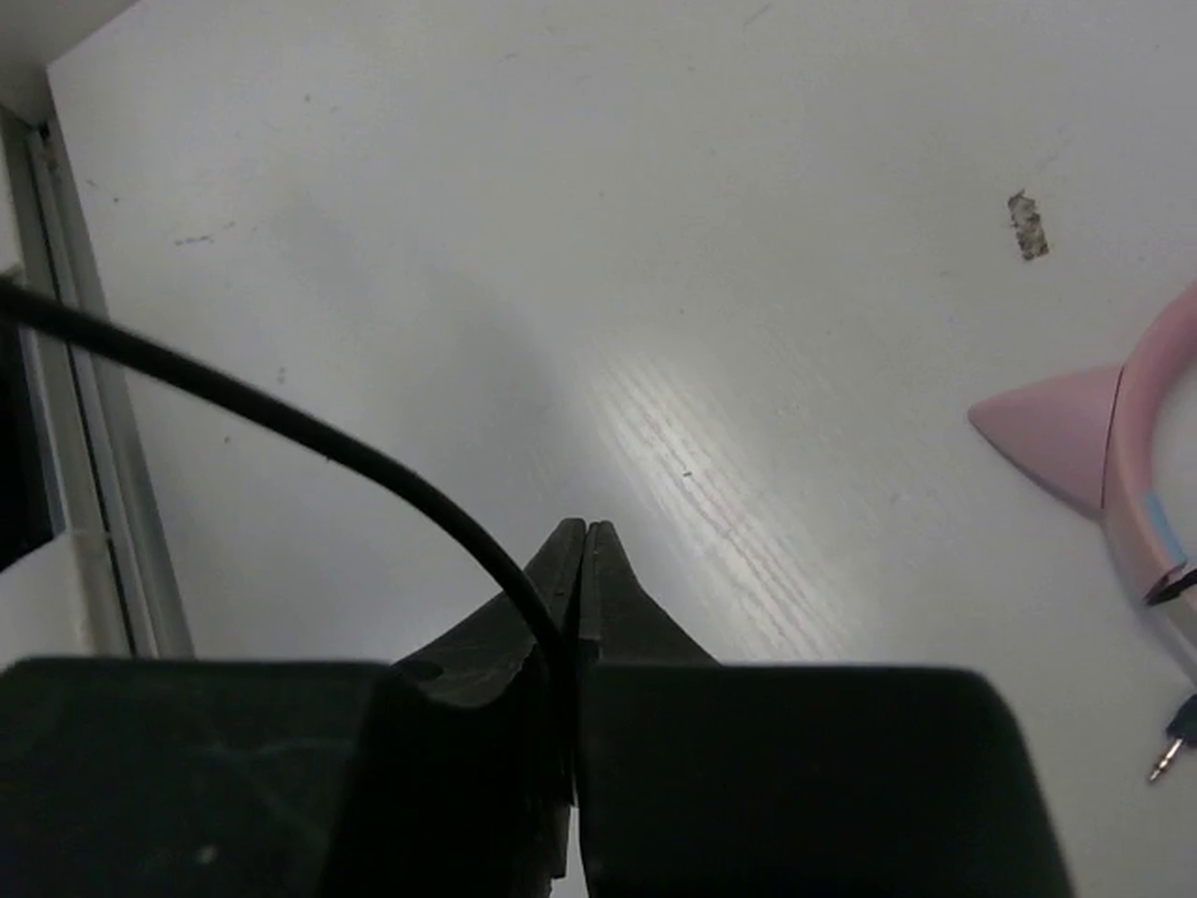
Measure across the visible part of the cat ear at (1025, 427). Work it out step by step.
Actual span: about 4.2 cm
Endpoints: (970, 420), (1105, 439)
Span in the image = sqrt((1105 - 970)^2 + (439 - 420)^2) = 136 px
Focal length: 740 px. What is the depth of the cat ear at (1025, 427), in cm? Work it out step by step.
Distance = focal length * actual span / span in the image = 740 * 4.2 / 136 = 22.9 cm
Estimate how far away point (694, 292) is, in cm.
31.2
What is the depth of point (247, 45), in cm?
47.5
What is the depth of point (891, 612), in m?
0.245
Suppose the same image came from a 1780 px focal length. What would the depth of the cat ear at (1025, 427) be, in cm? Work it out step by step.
Distance = focal length * actual span / span in the image = 1780 * 4.2 / 136 = 55.0 cm
